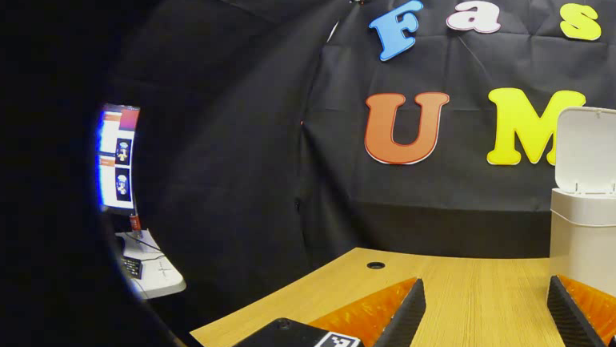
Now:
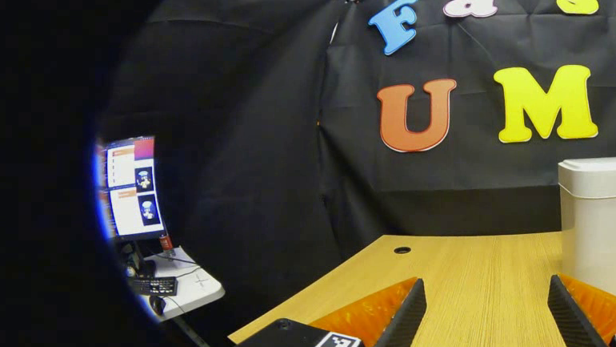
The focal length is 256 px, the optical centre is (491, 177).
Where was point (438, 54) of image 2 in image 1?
[435, 66]
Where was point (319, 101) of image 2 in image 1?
[306, 100]
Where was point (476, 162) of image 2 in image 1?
[460, 181]
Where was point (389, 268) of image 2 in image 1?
[361, 282]
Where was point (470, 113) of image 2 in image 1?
[460, 130]
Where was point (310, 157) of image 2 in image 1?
[289, 158]
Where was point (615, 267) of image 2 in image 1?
hidden
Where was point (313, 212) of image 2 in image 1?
[287, 216]
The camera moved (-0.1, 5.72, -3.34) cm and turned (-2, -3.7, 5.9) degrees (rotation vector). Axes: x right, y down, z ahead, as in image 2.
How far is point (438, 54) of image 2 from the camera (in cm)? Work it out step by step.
In image 1: (435, 66)
Lens distortion: too large to triangulate
Depth: about 83.9 cm
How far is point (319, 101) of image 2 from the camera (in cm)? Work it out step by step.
In image 1: (306, 100)
Lens distortion: too large to triangulate
Depth: about 82.1 cm
